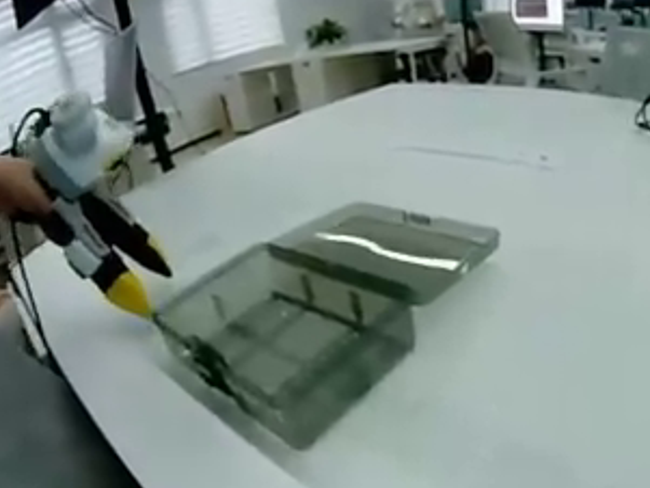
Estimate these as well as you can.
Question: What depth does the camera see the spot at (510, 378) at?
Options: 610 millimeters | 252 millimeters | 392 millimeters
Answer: 252 millimeters

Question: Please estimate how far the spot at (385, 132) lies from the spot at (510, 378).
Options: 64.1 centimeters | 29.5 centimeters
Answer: 64.1 centimeters

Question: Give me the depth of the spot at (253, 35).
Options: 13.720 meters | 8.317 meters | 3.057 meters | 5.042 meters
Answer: 5.042 meters

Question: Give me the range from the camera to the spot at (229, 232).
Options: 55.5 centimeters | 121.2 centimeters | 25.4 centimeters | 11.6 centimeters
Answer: 55.5 centimeters

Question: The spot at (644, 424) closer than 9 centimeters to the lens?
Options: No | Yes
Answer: No

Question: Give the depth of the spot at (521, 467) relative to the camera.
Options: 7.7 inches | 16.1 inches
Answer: 7.7 inches

